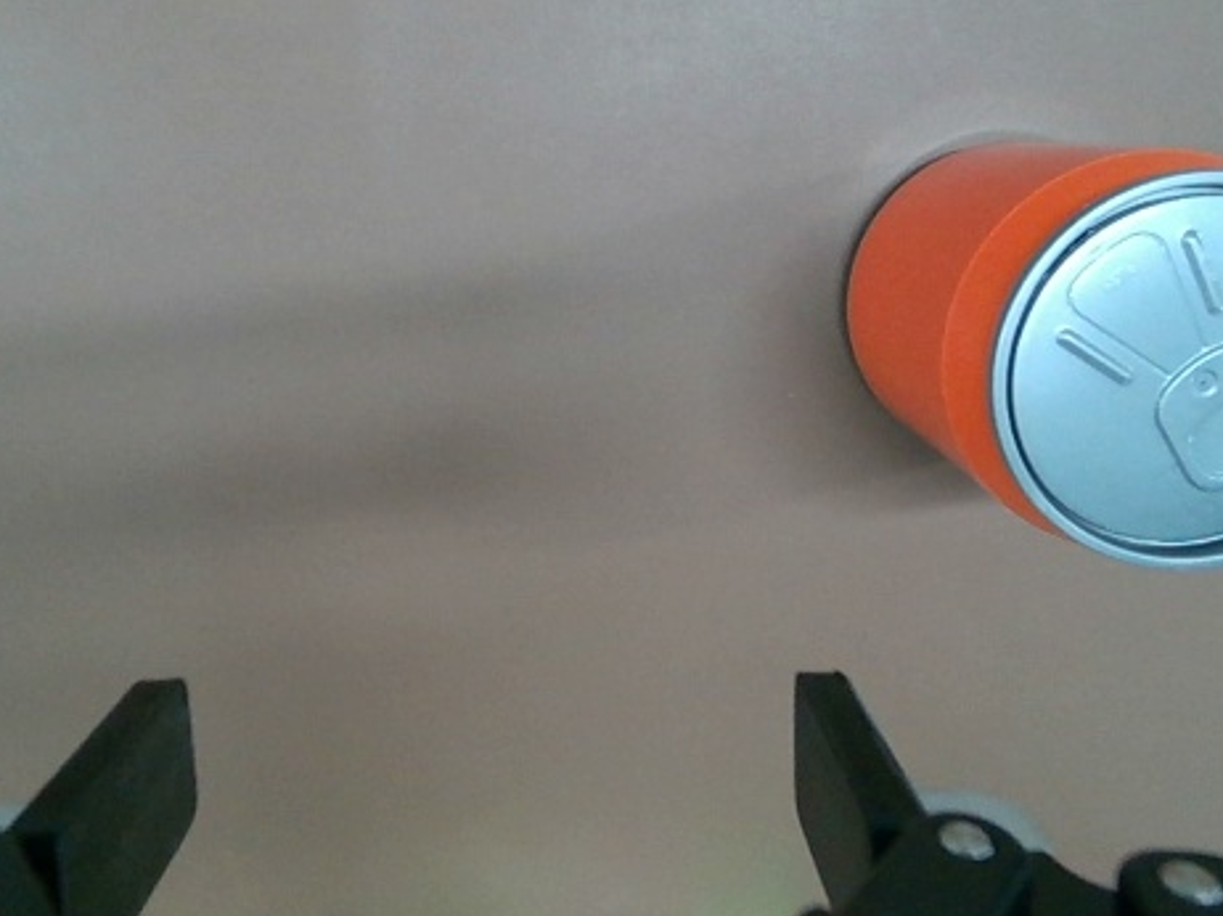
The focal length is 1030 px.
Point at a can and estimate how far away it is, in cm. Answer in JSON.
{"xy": [1142, 340], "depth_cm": 40.9}
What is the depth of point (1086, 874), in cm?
67.7
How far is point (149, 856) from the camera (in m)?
0.139
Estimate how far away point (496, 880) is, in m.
0.690
